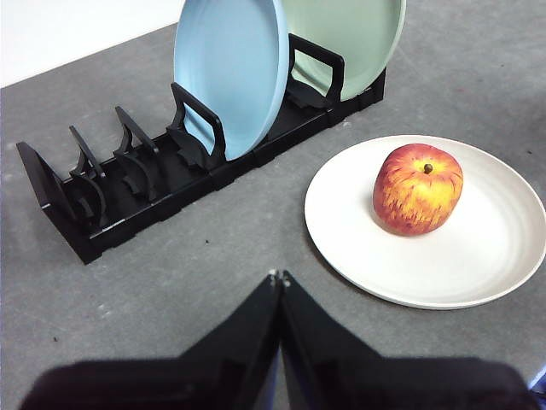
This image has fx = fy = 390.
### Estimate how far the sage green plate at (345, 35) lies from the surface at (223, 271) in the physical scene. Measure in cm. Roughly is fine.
I'd say 32 centimeters.

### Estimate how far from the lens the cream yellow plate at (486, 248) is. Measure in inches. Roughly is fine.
13 inches, roughly.

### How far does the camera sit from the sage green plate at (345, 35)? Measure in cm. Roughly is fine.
Approximately 47 centimeters.

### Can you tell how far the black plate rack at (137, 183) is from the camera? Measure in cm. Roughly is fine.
42 centimeters.

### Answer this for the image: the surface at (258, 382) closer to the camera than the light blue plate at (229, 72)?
Yes.

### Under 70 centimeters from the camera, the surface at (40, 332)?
Yes.

